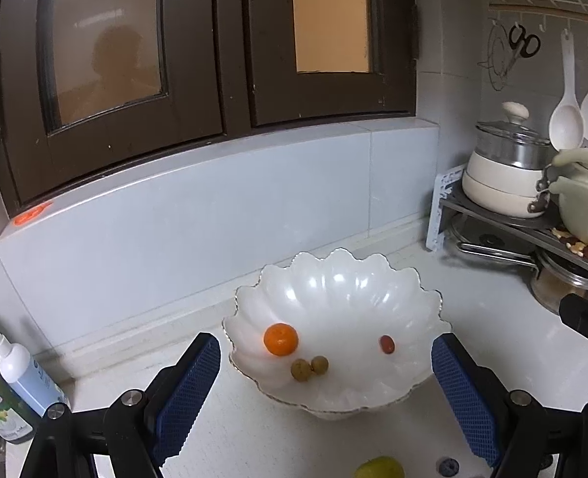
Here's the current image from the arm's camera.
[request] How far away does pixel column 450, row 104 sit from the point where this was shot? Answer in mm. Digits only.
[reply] 516
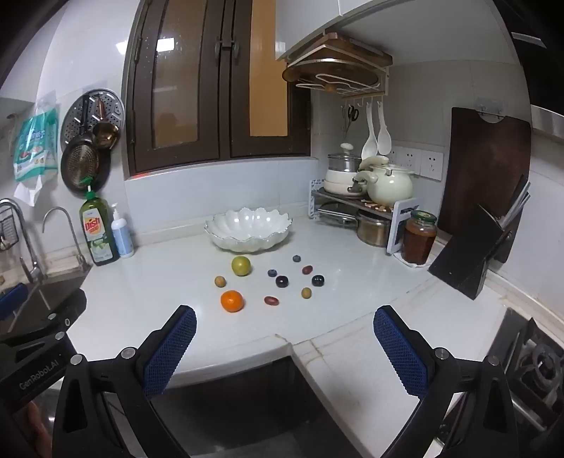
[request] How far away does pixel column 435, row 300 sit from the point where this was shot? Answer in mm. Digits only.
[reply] 417
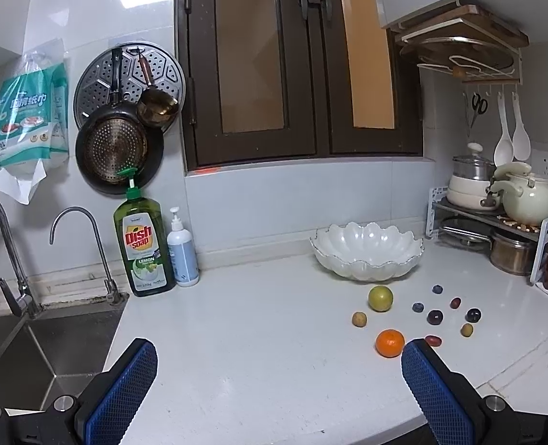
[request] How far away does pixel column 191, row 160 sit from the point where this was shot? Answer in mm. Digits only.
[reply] 773
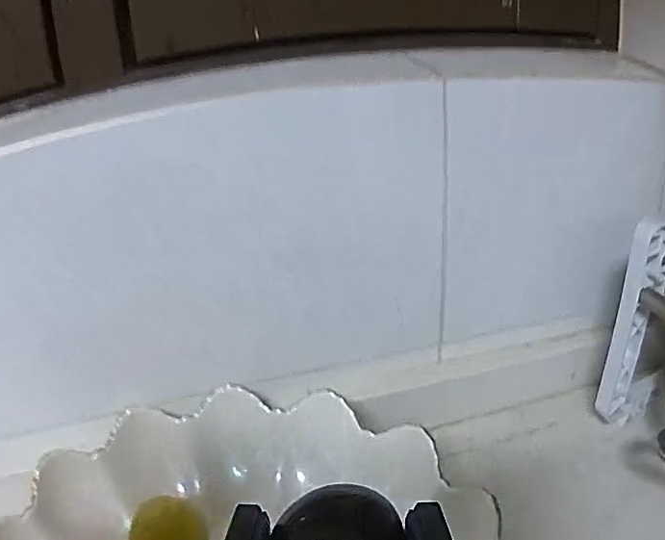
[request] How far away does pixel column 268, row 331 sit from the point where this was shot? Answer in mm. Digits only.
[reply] 372
